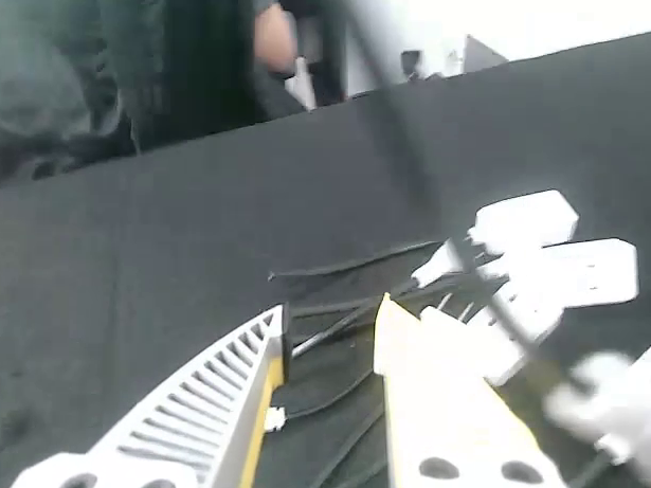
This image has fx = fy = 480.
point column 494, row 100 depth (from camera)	0.454 metres.
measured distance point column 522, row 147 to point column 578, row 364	0.202 metres.
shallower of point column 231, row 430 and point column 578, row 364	Point column 231, row 430.
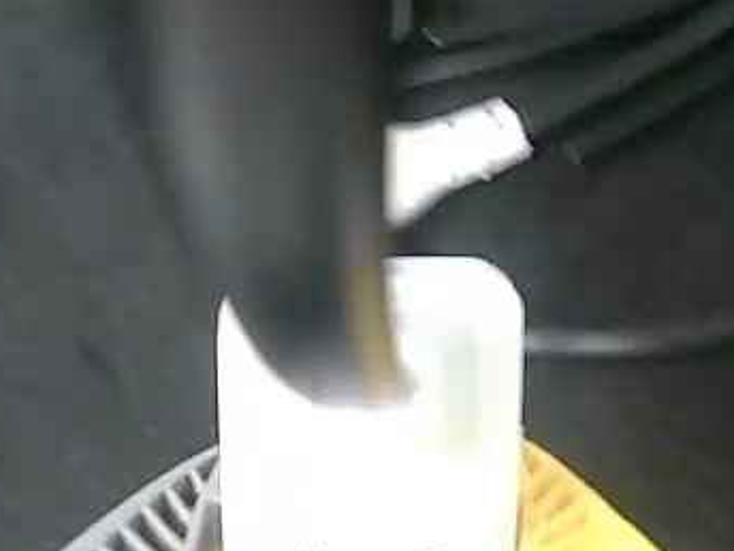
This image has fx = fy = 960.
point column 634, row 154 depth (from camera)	0.188 metres.
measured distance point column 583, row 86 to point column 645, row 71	0.012 metres.
